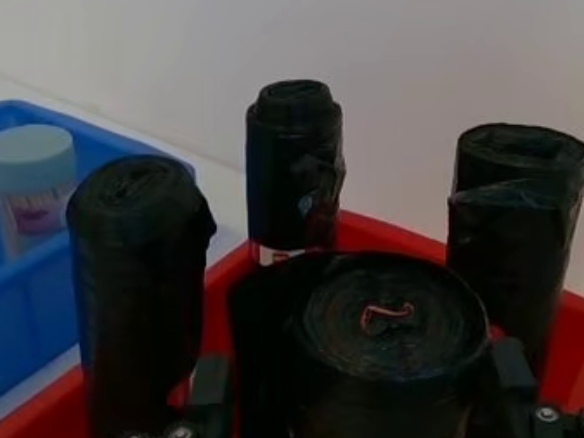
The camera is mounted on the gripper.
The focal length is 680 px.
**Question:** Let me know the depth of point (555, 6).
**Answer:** About 13.9 in.

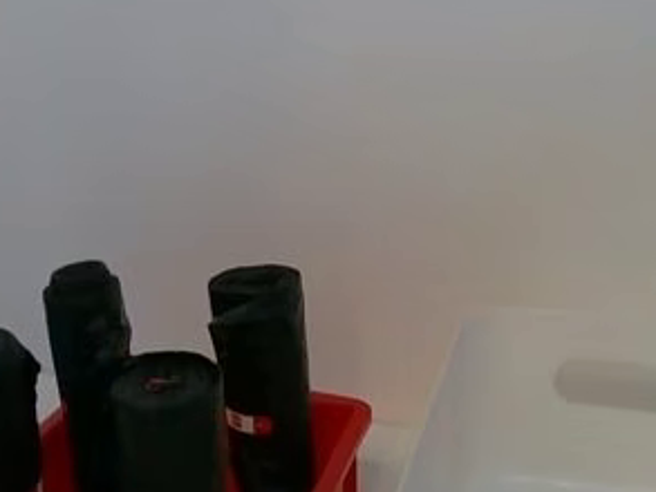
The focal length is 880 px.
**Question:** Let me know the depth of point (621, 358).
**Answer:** About 20.2 in.

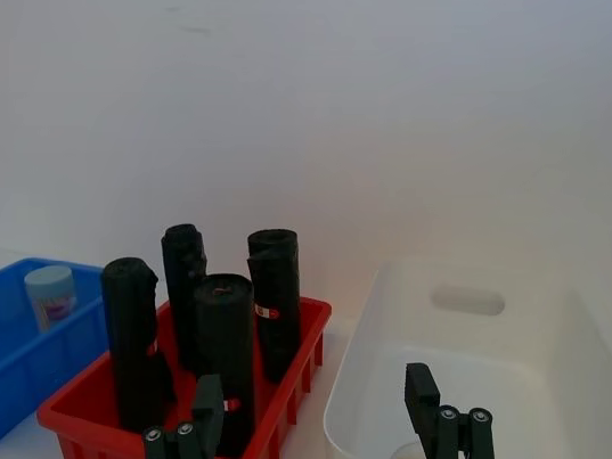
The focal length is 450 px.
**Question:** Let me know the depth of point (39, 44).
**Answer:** About 23.9 in.

